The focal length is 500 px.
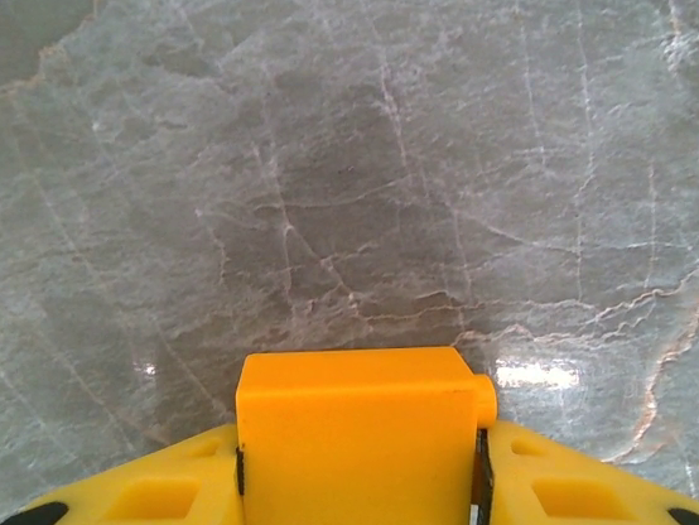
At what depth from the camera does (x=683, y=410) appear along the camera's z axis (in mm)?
101

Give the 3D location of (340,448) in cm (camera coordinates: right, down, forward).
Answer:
(-0.1, 2.9, 7.7)

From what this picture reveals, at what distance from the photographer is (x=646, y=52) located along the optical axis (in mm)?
84

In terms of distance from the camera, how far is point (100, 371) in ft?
0.290

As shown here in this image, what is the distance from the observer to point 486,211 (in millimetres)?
88

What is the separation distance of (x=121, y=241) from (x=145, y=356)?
21 millimetres

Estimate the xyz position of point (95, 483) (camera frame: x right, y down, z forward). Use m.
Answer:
(-0.035, 0.031, 0.068)

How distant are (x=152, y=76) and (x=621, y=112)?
0.079 metres

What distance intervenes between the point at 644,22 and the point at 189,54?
0.075 metres

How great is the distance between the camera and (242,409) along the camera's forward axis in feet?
0.247

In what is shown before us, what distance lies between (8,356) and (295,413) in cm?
5.3

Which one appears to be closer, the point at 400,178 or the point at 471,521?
the point at 471,521

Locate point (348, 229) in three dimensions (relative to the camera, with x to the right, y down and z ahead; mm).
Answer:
(0, -6, 86)

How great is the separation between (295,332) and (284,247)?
0.016 metres

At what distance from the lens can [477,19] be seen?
0.263 ft

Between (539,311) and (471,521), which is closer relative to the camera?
(471,521)

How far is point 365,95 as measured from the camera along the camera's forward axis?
8.1 centimetres

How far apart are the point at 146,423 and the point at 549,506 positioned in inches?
2.74

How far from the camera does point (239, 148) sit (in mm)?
82

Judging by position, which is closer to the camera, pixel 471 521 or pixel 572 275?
pixel 471 521

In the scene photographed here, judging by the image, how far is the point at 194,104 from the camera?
0.080 meters
